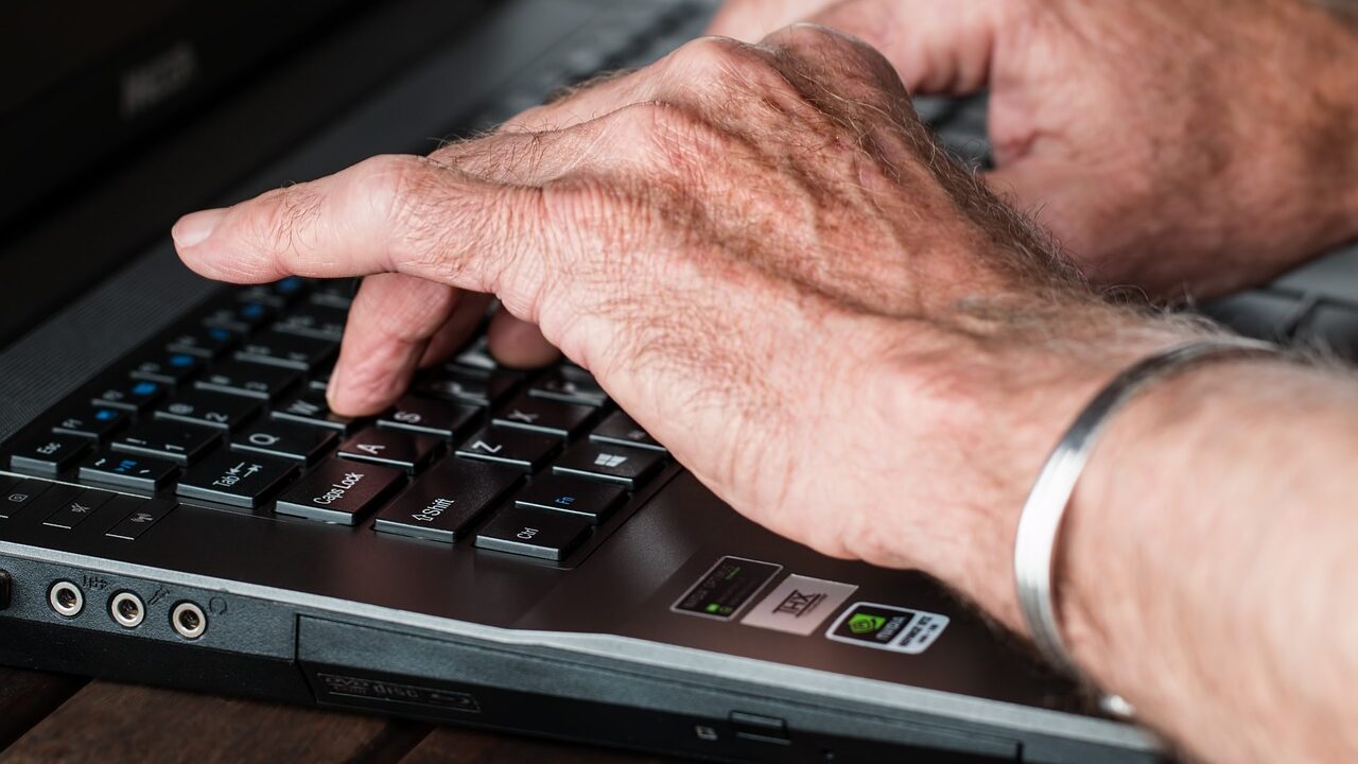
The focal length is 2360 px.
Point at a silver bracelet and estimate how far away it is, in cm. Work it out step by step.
Position in the image: (1069, 473)
Endpoints: (1023, 618), (1188, 343)
Span in the image = √((1188 − 1023)² + (618 − 343)²) = 321 px
Real span ≈ 5.1 cm
Distance from the camera = focal length × real span ÷ span in the image = 2360 × 5.1 ÷ 321 = 37.5 cm
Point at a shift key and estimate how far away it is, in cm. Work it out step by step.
Position in the image: (447, 501)
Endpoints: (375, 530), (518, 470)
Span in the image = √((518 − 375)² + (530 − 470)²) = 155 px
Real span ≈ 2.8 cm
Distance from the camera = focal length × real span ÷ span in the image = 2360 × 2.8 ÷ 155 = 42.6 cm
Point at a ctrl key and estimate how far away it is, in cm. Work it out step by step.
Position in the image: (533, 533)
Endpoints: (479, 533), (588, 533)
Span in the image = 588 − 479 = 109 px
Real span ≈ 2.0 cm
Distance from the camera = focal length × real span ÷ span in the image = 2360 × 2.0 ÷ 109 = 43.3 cm
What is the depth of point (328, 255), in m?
0.448
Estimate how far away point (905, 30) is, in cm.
53.9
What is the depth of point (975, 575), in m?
0.393
